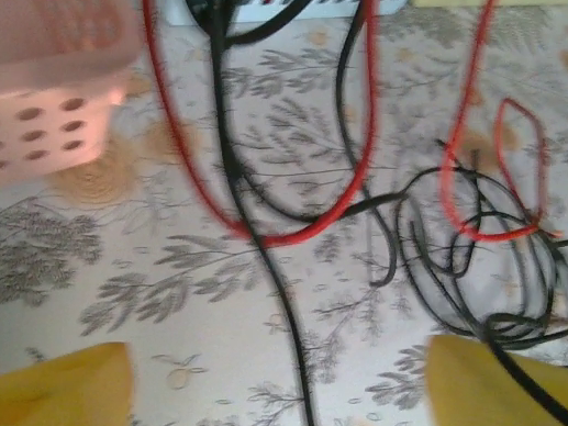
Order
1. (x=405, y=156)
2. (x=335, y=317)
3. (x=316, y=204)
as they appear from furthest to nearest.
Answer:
(x=405, y=156) > (x=316, y=204) > (x=335, y=317)

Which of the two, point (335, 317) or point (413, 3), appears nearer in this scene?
point (335, 317)

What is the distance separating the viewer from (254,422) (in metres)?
0.183

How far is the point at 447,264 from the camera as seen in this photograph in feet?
0.854

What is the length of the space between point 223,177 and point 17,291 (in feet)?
0.349

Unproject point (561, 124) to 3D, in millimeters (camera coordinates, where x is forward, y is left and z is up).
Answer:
(377, -242, 77)

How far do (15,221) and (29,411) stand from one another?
5.32 inches

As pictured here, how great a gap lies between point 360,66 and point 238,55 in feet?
0.302

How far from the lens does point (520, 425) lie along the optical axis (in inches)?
2.44

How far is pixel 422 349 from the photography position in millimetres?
230

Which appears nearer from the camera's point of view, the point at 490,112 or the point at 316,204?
the point at 316,204

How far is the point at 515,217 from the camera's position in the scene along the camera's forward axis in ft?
0.978

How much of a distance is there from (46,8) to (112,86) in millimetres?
91

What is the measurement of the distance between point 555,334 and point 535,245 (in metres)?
0.060

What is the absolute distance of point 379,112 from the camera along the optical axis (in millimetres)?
290

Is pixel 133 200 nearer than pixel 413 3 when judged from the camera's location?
Yes

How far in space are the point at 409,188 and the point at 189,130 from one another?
0.141 meters

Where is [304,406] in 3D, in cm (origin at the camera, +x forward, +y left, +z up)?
(19.4, -0.9, -8.7)

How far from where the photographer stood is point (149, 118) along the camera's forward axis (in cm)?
22.0

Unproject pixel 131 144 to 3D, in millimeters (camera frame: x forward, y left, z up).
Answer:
(210, 76, 34)

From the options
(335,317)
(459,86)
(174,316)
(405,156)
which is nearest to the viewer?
(174,316)

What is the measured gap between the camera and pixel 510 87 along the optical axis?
1.208ft

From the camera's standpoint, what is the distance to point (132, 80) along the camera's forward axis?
0.224 meters
